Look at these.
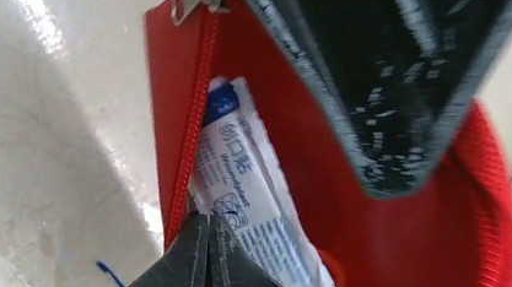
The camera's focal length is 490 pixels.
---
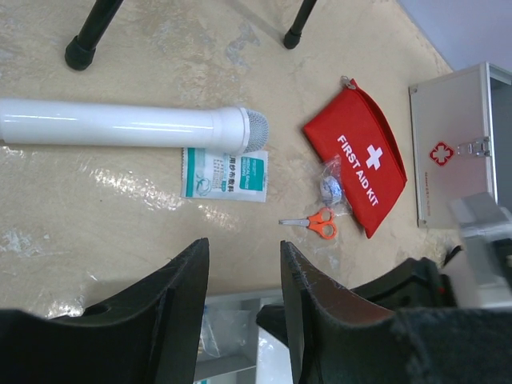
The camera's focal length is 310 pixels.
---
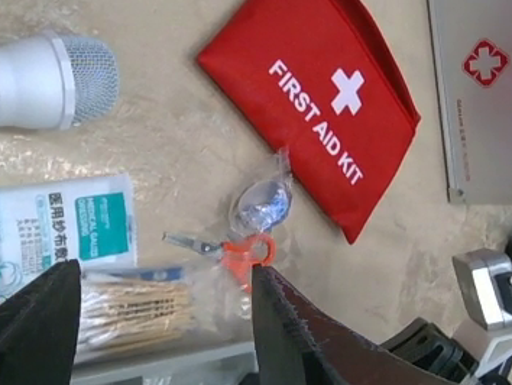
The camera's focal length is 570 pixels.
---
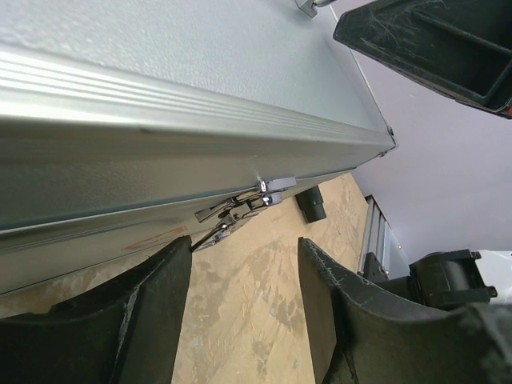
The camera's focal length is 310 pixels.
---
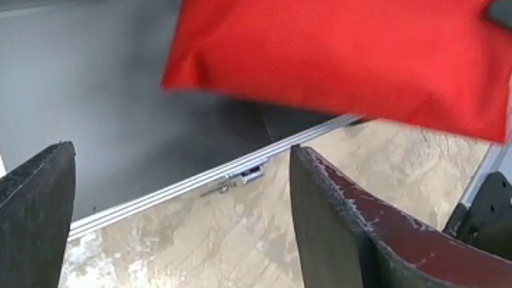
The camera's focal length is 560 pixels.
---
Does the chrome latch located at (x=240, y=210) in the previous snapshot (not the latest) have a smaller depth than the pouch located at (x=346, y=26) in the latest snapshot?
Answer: Yes
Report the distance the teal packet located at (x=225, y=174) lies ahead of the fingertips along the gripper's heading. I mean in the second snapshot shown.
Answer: Roughly 15.2 cm
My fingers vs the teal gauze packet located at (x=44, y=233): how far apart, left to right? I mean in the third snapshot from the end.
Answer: Left 7.3 cm
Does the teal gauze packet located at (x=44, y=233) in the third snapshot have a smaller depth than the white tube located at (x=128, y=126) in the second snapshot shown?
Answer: No
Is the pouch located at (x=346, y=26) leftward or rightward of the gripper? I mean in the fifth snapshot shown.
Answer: Right
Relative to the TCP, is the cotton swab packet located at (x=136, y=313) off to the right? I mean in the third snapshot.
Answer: No
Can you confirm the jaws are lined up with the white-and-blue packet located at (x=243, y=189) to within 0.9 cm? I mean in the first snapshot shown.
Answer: No
